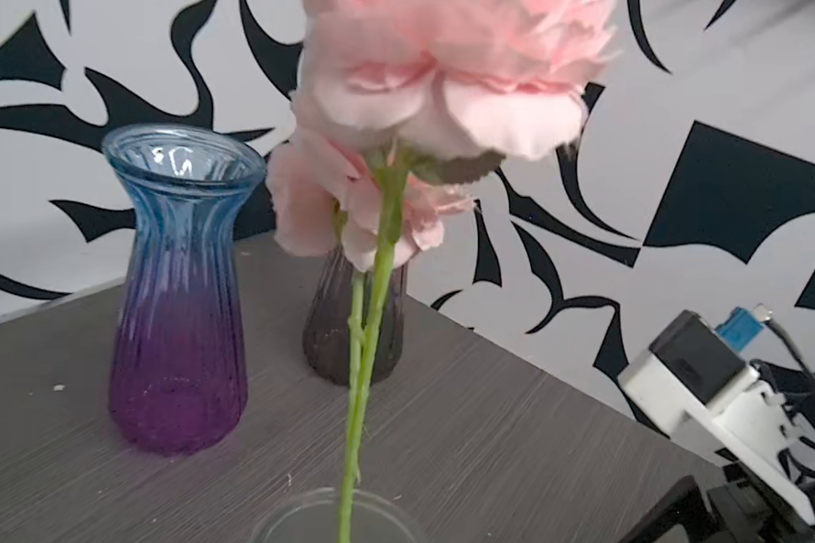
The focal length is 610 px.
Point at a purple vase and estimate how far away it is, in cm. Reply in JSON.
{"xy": [191, 174], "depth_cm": 39.9}
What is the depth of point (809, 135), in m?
0.59
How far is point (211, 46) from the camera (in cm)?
69.6
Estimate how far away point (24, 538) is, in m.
0.41
